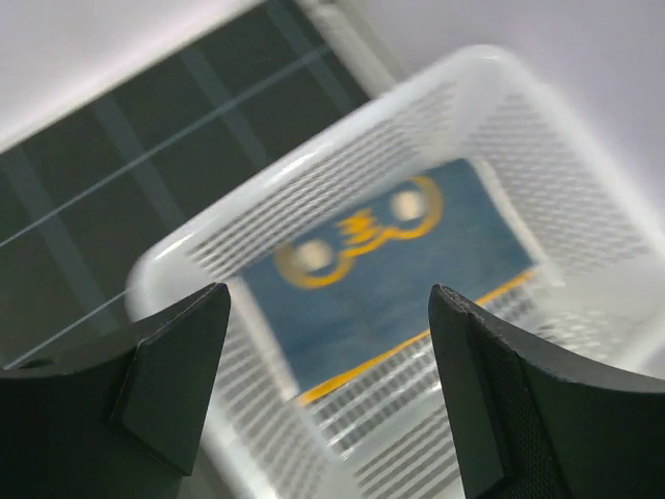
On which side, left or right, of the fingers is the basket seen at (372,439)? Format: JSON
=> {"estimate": "right"}
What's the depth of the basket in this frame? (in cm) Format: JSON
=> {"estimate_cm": 36.4}
